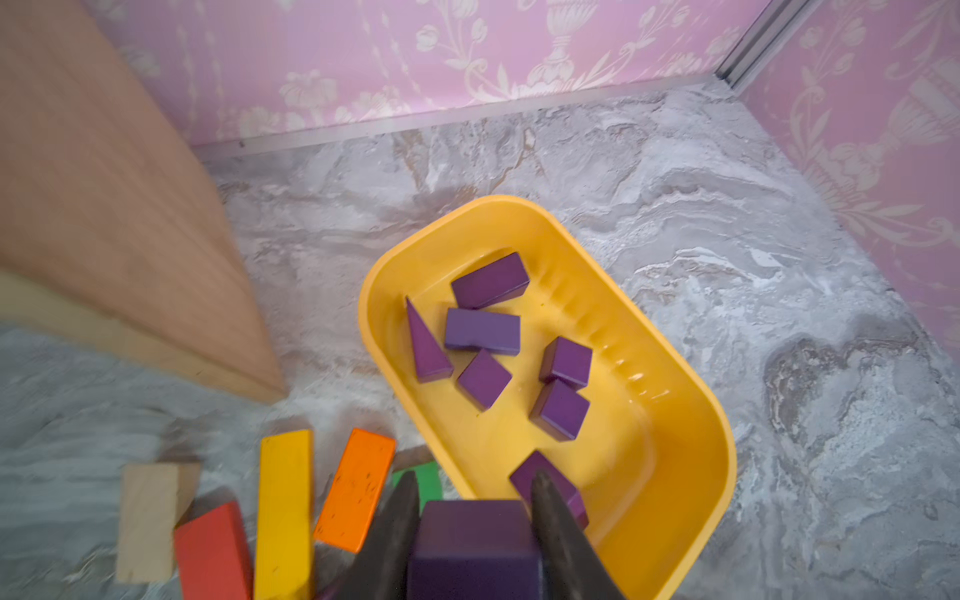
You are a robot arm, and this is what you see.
Does the shallow yellow-orange plastic storage bin at (648, 461) measure wider than 30 cm across? Format: JSON

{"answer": false}

Okay, the yellow block at (285, 544) versus the shallow yellow-orange plastic storage bin at (648, 461): which one's closer to the camera? Format: JSON

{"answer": "yellow block"}

Estimate depth: the purple brick at (475, 557). (in centimeters) Format: JSON

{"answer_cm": 7.1}

